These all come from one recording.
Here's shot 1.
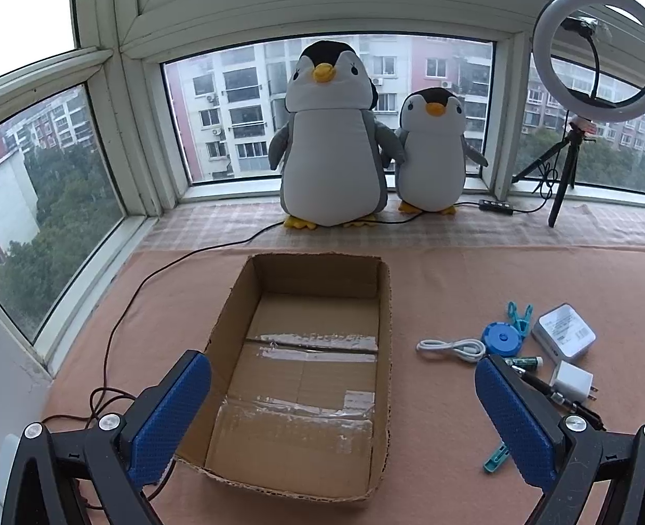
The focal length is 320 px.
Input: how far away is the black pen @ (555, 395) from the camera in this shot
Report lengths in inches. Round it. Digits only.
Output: 10
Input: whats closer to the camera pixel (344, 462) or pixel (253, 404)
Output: pixel (344, 462)
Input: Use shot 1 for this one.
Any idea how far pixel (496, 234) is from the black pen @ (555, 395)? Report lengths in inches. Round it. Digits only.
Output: 12
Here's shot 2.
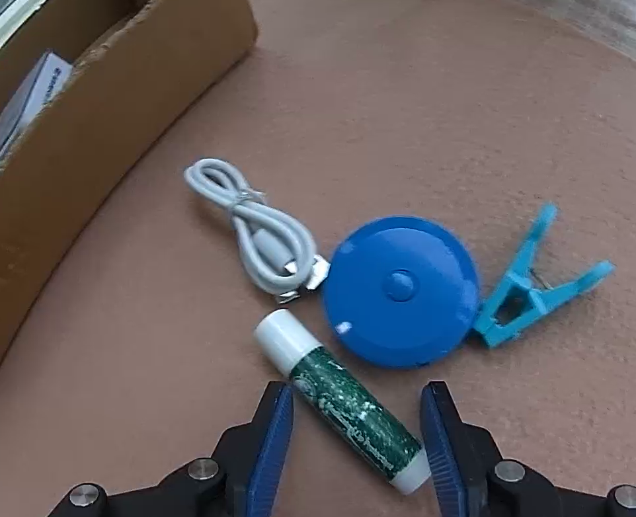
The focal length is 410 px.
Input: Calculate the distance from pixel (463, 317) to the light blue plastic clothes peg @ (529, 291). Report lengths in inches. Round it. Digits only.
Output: 1
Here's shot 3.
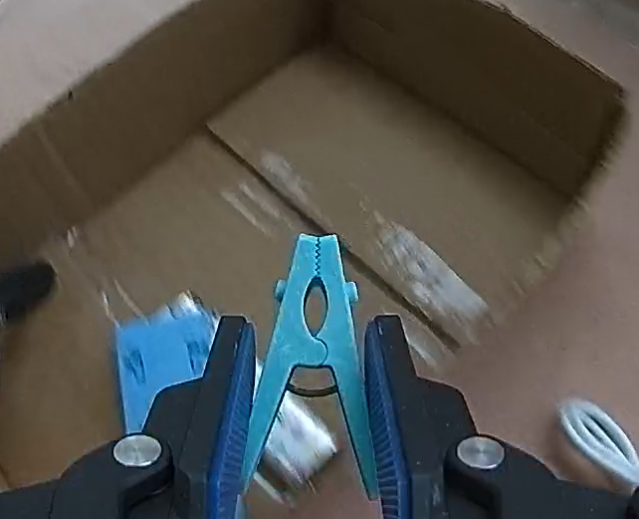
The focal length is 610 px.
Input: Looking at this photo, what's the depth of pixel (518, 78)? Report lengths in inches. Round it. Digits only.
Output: 9
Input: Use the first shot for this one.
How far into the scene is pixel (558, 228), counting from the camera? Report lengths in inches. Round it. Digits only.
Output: 19
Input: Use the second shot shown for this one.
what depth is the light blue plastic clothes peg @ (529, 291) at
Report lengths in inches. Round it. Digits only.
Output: 4
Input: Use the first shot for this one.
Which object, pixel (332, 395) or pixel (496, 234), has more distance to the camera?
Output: pixel (496, 234)
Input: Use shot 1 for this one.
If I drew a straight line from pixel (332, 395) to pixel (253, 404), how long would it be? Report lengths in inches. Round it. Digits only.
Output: 3
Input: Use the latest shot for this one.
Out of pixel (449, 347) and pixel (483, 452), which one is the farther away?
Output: pixel (449, 347)
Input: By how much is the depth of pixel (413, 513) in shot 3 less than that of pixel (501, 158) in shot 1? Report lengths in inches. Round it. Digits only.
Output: 18
